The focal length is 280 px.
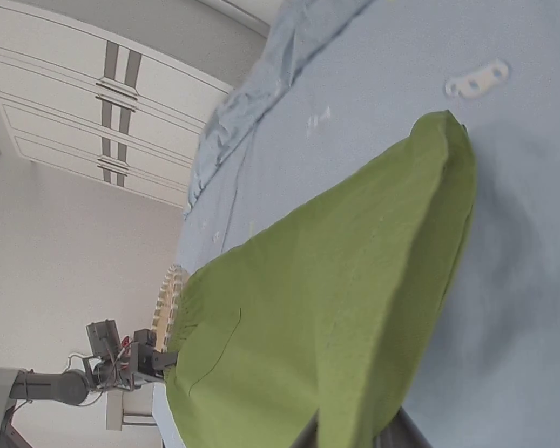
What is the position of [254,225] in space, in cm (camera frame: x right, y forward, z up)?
(-4.1, 46.3, -0.2)

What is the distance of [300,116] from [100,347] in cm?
52.7

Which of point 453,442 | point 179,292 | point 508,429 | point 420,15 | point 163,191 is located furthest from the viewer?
point 163,191

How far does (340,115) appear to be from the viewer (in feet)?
1.083

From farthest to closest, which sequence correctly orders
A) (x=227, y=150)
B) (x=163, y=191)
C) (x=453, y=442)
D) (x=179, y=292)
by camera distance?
1. (x=163, y=191)
2. (x=227, y=150)
3. (x=179, y=292)
4. (x=453, y=442)

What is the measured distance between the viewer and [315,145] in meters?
0.363

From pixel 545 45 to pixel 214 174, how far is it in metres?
0.998

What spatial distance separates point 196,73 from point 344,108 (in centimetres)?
121.7

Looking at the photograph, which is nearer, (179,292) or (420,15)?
(420,15)

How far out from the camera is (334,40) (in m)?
0.463

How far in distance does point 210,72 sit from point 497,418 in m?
1.514

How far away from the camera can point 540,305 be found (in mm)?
89

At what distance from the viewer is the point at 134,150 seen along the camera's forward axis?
191.1 cm

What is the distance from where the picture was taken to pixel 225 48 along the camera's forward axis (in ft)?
4.513

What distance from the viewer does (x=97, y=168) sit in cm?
220.4

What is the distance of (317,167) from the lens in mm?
334

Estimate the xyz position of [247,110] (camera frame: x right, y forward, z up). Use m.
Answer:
(-0.092, 0.729, 0.295)

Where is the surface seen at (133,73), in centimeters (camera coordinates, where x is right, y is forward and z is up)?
(-75.5, 130.1, 74.8)

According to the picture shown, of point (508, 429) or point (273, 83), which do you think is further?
point (273, 83)

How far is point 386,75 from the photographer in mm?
272

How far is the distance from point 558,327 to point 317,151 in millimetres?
314

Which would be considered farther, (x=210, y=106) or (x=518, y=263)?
(x=210, y=106)

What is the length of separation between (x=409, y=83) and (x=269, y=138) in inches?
14.20
